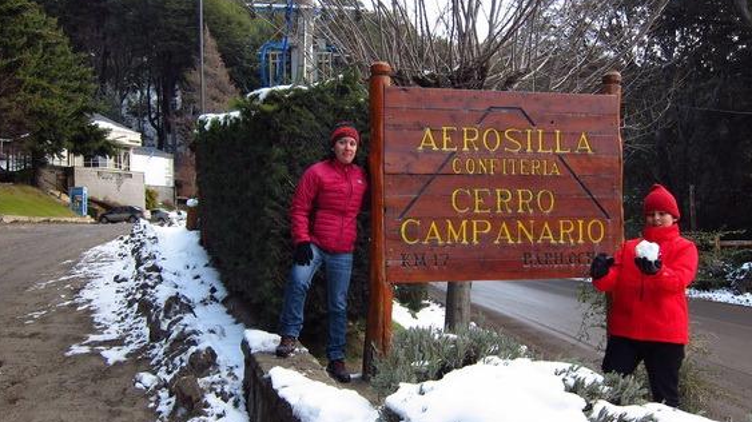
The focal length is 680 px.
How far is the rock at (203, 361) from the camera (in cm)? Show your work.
Edge pixels: (213, 349), (192, 372)
Physical size ≈ 24.2 cm
Size in pixels = √((213 − 192)² + (372 − 349)²) = 31 px
Depth = focal length × physical size / size in pixels = 680 × 24.2 / 31 = 530.8 cm
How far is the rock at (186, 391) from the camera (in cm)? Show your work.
Edge pixels: (187, 374), (188, 412)
Physical size ≈ 27.2 cm
Size in pixels = √((188 − 187)² + (412 − 374)²) = 38 px
Depth = focal length × physical size / size in pixels = 680 × 27.2 / 38 = 486.7 cm
